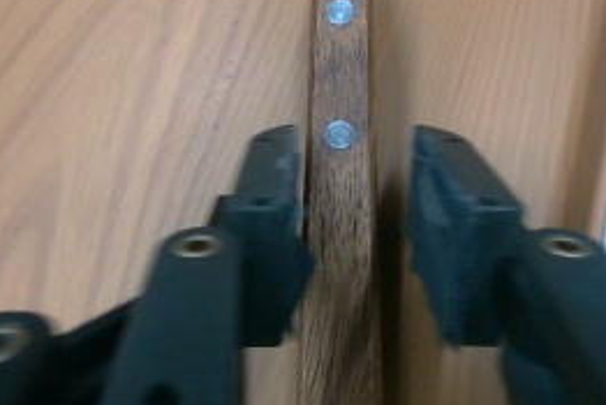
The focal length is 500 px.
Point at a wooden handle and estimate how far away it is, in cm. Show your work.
Pixel: (341, 373)
Endpoints: (308, 216), (373, 216)
Apparent size = 373 - 308 = 65 px
Real size ~ 1.2 cm
Distance from the camera = focal length * real size / apparent size = 500 * 1.2 / 65 = 9.2 cm
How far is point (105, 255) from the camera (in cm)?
11.7
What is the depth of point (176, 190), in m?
0.119
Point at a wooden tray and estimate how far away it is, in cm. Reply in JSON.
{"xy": [70, 49], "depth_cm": 13.8}
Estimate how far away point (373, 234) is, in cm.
9.1
